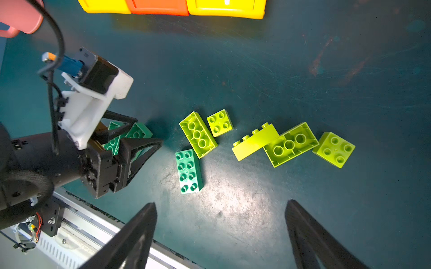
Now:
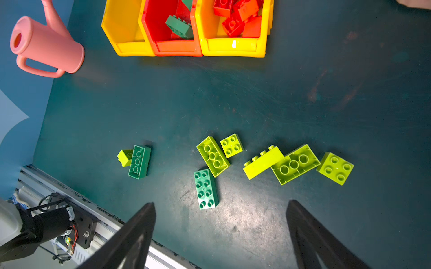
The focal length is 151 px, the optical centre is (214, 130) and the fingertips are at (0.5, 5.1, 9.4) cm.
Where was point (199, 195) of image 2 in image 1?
[181, 178]
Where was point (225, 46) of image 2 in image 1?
[216, 2]
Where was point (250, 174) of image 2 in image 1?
[240, 155]
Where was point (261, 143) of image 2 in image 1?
[253, 121]
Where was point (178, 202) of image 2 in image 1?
[158, 186]
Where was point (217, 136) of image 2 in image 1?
[204, 112]
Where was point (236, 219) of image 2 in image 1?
[222, 204]
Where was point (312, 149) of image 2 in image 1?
[311, 128]
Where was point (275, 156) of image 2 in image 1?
[269, 135]
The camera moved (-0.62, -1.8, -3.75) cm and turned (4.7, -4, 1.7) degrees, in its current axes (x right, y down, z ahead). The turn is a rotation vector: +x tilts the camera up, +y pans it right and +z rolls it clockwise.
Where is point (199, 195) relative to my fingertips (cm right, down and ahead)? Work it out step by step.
Same point in image 1: (181, 178)
Lens distortion: small
Corrected for the turn = (181, 178) rotated by (-4.7, 4, -1.7) degrees = (193, 192)
Disparity in x = 193 − 199 = -6 px, too small to triangulate
Depth by eye ≈ 28.1 cm
Right of the camera ≈ -2.8 cm
Down from the camera ≈ 11.4 cm
Offset = (right, down, depth) − fingertips = (-2.8, 11.4, 28.1) − (0.5, 5.1, 9.4) = (-3.3, 6.3, 18.7) cm
Would closing now pinch that exact spot? no
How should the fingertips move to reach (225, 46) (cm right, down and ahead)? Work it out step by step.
Same point in image 1: (216, 2)
Lens distortion: small
Corrected for the turn = (216, 2) rotated by (-4.7, 4, -1.7) degrees = (223, 22)
Disparity in y = 22 − 46 = -24 px
Pixels from centre = 22 − 130 = -108 px
Depth = (focal length × move down − pixels from centre × move ahead) / disparity = (151 × (-1.8) − (-108) × (-3.75)) / (-24) = (-271.8 − 405) / (-24) = -676.8 / (-24) = 28.2 cm
Right of the camera ≈ 2.1 cm
Down from the camera ≈ -14.5 cm
Offset = (right, down, depth) − fingertips = (2.1, -14.5, 28.2) − (0.5, 5.1, 9.4) = (1.6, -19.6, 18.8) cm
Would closing now pinch that exact spot? no
